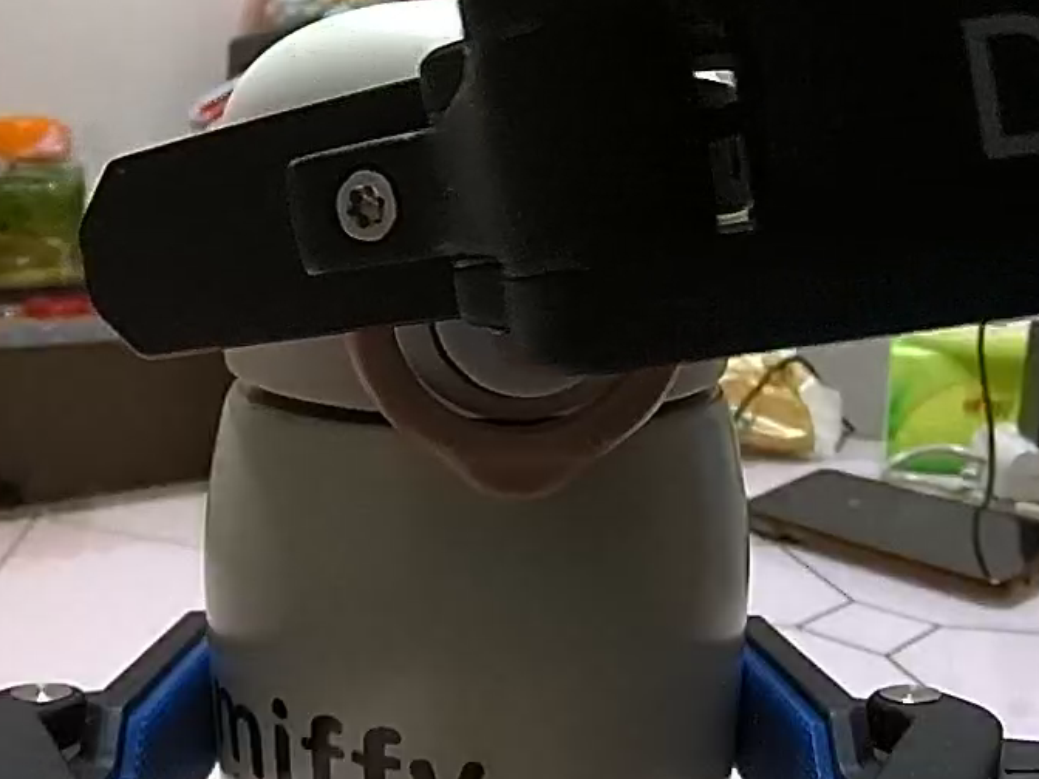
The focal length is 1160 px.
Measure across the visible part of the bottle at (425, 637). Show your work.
True size ≈ 5.6 cm
Edges: (212, 637), (739, 637)
Size in the image = 739 - 212 = 527 px
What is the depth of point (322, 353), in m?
0.109
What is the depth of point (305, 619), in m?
0.112
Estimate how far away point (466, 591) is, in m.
0.107
